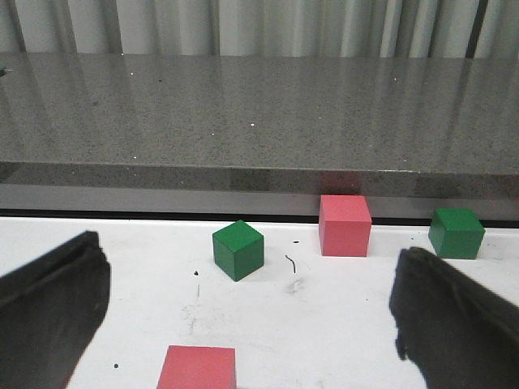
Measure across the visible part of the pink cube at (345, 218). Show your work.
Actual size ≈ 8.0 cm
Edge pixels: (345, 195), (345, 255)
Size in the image = 255 - 195 = 60 px
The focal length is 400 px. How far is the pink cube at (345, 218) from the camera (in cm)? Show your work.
Distance = focal length × actual size / size in the image = 400 × 8.0 / 60 = 53.3 cm
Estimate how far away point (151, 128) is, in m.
0.673
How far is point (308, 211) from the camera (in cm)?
58.9
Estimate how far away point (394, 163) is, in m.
0.562
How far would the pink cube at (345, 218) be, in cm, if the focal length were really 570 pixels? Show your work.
Distance = focal length × actual size / size in the image = 570 × 8.0 / 60 = 76.0 cm
